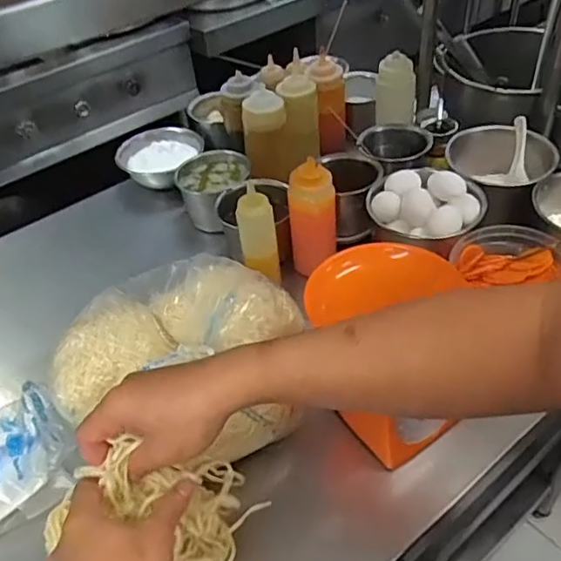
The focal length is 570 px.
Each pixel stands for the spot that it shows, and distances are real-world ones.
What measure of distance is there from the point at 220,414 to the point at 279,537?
247 mm

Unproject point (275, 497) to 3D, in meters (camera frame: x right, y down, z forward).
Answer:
(-0.005, 0.232, 0.606)

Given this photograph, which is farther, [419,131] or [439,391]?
[419,131]

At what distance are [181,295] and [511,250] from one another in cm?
42.7

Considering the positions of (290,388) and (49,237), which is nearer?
(290,388)

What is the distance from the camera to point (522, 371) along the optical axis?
0.373 meters

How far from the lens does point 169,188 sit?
40.50 inches

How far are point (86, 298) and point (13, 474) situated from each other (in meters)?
0.508

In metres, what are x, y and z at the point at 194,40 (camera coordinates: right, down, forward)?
(-0.284, -0.795, 1.884)

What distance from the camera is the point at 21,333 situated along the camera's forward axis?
1078 millimetres

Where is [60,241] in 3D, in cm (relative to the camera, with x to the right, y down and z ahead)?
(-39.8, -7.0, 102.9)

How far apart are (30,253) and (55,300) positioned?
0.104 meters

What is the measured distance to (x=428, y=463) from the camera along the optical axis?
0.616 metres

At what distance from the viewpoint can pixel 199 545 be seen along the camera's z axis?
0.491m

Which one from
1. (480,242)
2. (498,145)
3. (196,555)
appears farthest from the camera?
(498,145)

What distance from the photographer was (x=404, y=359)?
39.4 centimetres

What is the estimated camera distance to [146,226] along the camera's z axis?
3.502 feet

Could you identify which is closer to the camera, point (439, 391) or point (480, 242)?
point (439, 391)

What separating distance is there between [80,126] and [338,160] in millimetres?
1212

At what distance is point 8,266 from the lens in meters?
1.020

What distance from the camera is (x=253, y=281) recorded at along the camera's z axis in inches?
26.99

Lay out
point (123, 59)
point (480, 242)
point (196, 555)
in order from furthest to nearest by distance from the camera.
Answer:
1. point (123, 59)
2. point (480, 242)
3. point (196, 555)

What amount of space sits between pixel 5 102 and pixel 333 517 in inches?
57.80
